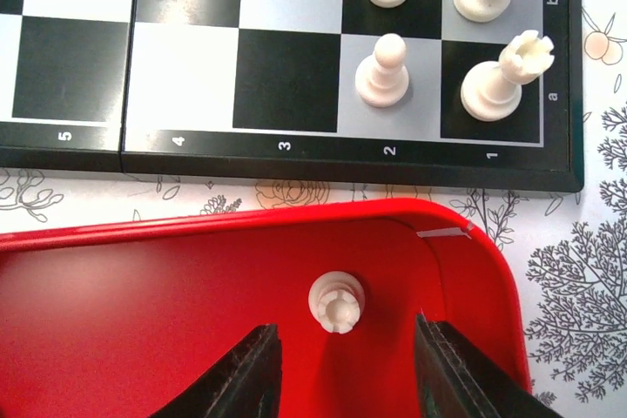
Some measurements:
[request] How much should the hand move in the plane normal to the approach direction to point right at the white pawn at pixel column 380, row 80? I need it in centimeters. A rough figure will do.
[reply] Right: 1 centimeter, then up: 6 centimeters.
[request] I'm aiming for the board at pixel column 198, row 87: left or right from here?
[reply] Left.
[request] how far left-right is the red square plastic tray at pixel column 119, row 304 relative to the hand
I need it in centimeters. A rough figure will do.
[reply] Left: 8 centimeters.
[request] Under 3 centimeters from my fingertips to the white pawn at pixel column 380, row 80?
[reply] No.
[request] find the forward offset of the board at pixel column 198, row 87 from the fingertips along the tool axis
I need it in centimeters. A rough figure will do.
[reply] ~5 centimeters.
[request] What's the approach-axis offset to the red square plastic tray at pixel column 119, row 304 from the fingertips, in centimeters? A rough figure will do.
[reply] ~2 centimeters.
